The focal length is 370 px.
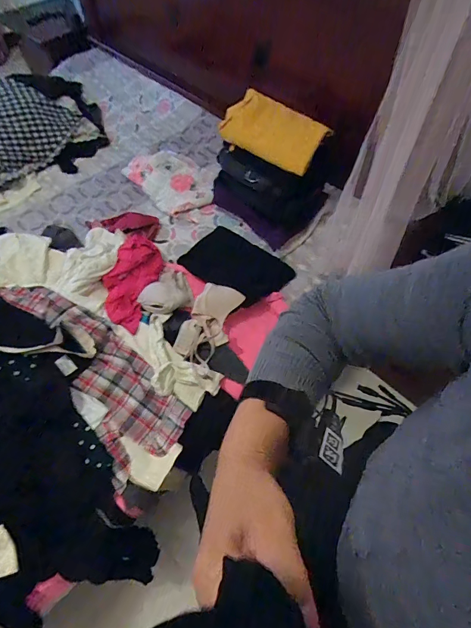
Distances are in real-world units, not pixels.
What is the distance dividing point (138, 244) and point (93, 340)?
1.062 feet

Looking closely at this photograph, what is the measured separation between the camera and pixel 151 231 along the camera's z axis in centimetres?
123.8

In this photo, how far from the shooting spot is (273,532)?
0.696 ft

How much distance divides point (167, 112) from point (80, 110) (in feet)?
1.242

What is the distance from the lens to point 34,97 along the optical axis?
149.0cm

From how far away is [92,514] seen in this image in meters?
0.836

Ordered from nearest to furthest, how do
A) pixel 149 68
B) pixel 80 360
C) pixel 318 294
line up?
pixel 318 294, pixel 80 360, pixel 149 68

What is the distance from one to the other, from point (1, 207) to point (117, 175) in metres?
0.437

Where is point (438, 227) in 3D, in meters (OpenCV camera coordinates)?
(0.557, -0.238, 1.002)

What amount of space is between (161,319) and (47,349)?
28.6 cm

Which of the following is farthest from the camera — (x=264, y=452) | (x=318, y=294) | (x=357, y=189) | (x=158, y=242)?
(x=158, y=242)

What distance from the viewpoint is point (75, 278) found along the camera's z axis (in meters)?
1.037

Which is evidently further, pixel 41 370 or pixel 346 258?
pixel 346 258

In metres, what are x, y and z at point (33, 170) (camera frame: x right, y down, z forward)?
(-0.784, -0.558, 1.420)

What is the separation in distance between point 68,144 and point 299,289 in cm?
114.1

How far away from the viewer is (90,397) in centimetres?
88.7

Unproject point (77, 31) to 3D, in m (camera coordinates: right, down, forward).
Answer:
(-0.969, -1.733, 2.233)

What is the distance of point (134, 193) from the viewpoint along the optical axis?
1.404 metres

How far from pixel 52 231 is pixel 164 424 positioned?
0.757m

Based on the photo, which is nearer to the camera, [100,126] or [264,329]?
[264,329]

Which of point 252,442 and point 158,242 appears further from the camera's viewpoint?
point 158,242

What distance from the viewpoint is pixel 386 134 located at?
591 millimetres

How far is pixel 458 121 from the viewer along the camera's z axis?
0.586 meters
